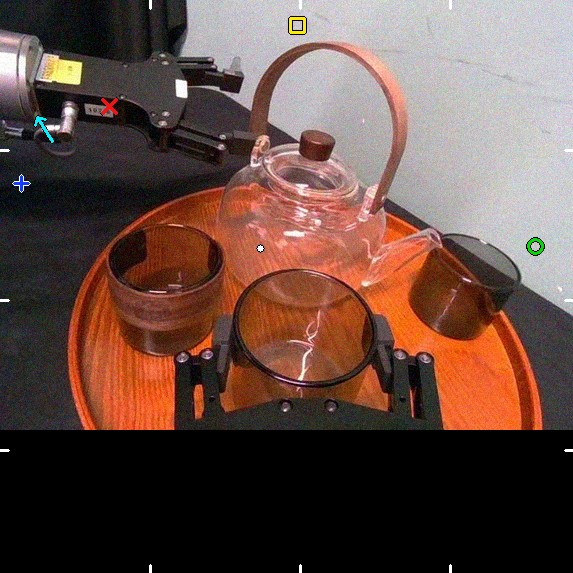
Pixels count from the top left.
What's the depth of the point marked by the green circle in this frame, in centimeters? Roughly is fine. The camera is 36 cm from the point marked by the green circle.
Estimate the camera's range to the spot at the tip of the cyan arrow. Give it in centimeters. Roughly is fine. I'd say 24 cm.
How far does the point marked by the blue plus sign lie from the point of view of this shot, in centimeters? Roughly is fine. Maybe 37 cm.
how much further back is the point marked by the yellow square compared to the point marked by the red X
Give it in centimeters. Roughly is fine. I'd say 31 cm.
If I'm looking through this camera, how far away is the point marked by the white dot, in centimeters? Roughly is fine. Maybe 26 cm.
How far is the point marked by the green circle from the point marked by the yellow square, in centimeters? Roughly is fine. It's about 46 cm.
